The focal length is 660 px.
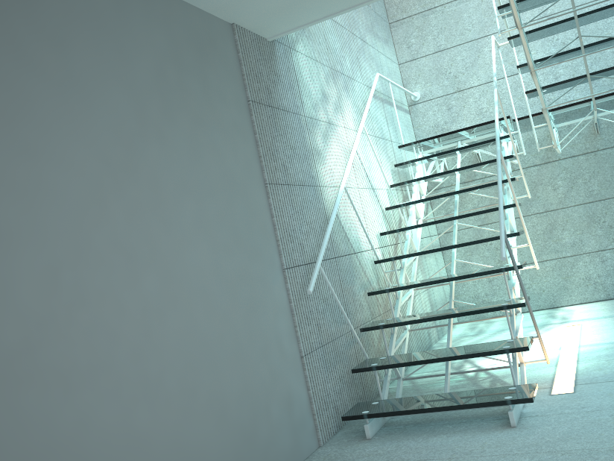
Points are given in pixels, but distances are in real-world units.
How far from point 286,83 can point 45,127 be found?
187cm

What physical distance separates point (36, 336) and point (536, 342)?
11.5ft

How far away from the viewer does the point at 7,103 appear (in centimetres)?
175

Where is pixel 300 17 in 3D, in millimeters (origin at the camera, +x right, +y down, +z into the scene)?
(-31, -1052, 3223)

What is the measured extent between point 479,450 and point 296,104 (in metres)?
1.99

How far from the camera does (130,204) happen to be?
2.14 meters

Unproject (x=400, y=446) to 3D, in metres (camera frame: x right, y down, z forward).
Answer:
(0.38, 0.89, 2.78)

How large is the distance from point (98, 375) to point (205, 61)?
148cm

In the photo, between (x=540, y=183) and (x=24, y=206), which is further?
(x=540, y=183)

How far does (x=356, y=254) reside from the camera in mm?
3963

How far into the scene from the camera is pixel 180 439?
2135 mm

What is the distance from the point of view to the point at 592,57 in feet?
18.0

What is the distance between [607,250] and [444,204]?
54.3 inches

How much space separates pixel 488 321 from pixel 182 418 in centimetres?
408

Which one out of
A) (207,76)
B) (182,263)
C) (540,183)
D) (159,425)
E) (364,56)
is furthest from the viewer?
(540,183)

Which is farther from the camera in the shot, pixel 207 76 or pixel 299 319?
pixel 299 319

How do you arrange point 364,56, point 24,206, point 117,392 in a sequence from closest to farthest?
point 24,206 < point 117,392 < point 364,56

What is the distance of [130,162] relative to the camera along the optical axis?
2187mm

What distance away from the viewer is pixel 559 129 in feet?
18.4

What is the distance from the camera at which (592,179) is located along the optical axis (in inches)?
217

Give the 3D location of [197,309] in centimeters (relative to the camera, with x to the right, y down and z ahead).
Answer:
(-39, 28, 237)

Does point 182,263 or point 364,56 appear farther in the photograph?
point 364,56

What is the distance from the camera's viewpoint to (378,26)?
575cm
